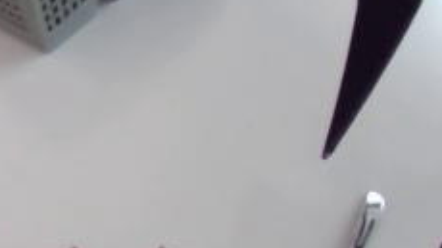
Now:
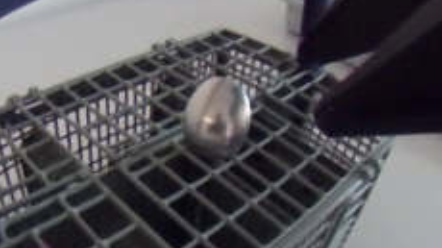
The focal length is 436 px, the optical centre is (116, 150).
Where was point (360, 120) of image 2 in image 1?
moved
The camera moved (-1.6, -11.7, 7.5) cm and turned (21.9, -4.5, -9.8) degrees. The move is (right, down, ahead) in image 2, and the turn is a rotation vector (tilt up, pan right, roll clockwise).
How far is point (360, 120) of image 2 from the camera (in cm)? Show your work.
Same point in image 1: it moved, so can't triangulate
Estimated depth ≈ 10.5 cm
